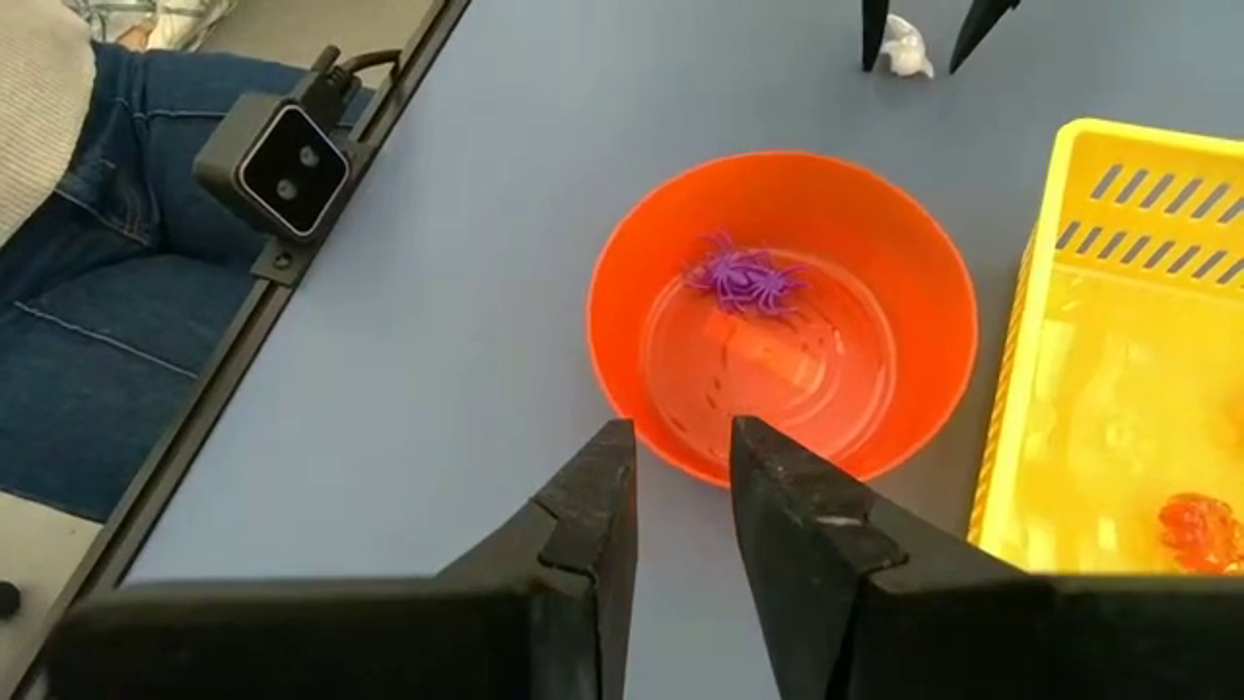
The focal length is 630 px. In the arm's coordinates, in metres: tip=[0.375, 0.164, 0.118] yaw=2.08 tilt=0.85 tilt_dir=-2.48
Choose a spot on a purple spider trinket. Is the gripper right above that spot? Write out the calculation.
Purple spider trinket: at (749, 279)
Spot straight below the gripper: (706, 562)
Offset right in the image ≈ 0.022 m
Offset up in the image ≈ 0.101 m
Image right, in the arm's axes = (cos(yaw), sin(yaw)) = (cos(2.08), sin(2.08)) = (-0.487, 0.873)
Image up, in the arm's axes = (-sin(yaw), cos(yaw)) = (-0.873, -0.487)
Move = offset right × image right + offset up × image up = 0.022 × (-0.487, 0.873) + 0.101 × (-0.873, -0.487) = (-0.099, -0.030) m
New position = tip + move = (0.375, 0.164) + (-0.099, -0.030) = (0.276, 0.134) m
Distance to move = √((-0.099)² + (-0.030)²) = 0.103 m
Lined up (within 0.02 m)? 0.103 ≥ 0.02, so no
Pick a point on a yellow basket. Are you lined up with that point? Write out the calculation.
Yellow basket: at (1116, 282)
Spot straight below the gripper: (706, 562)
Offset right in the image ≈ 0.152 m
Offset up in the image ≈ 0.092 m
Image right, in the arm's axes = (cos(yaw), sin(yaw)) = (cos(2.08), sin(2.08)) = (-0.487, 0.873)
Image up, in the arm's axes = (-sin(yaw), cos(yaw)) = (-0.873, -0.487)
Move = offset right × image right + offset up × image up = 0.152 × (-0.487, 0.873) + 0.092 × (-0.873, -0.487) = (-0.154, 0.088) m
New position = tip + move = (0.375, 0.164) + (-0.154, 0.088) = (0.221, 0.252) m
Distance to move = √((-0.154)² + 0.088²) = 0.177 m
Lined up (within 0.02 m)? 0.177 ≥ 0.02, so no
